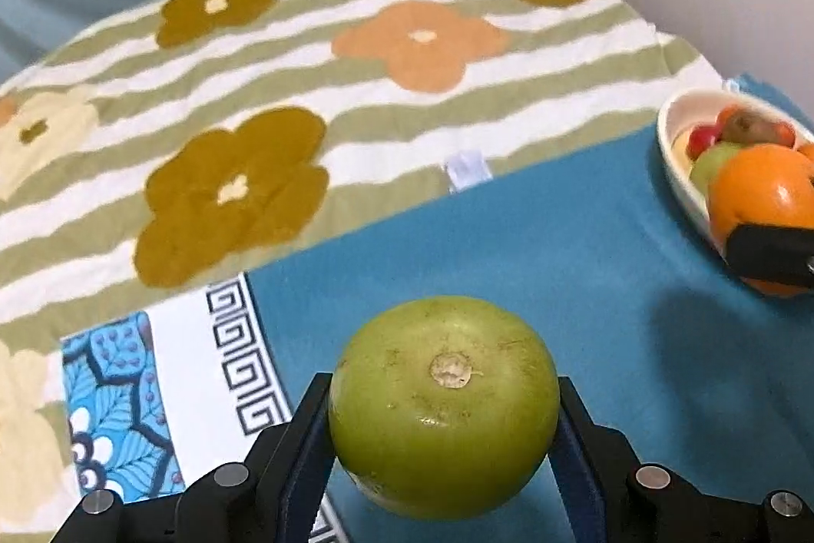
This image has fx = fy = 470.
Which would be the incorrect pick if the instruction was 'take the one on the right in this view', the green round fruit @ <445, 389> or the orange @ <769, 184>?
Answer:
the green round fruit
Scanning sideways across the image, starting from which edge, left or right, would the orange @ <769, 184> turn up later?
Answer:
left
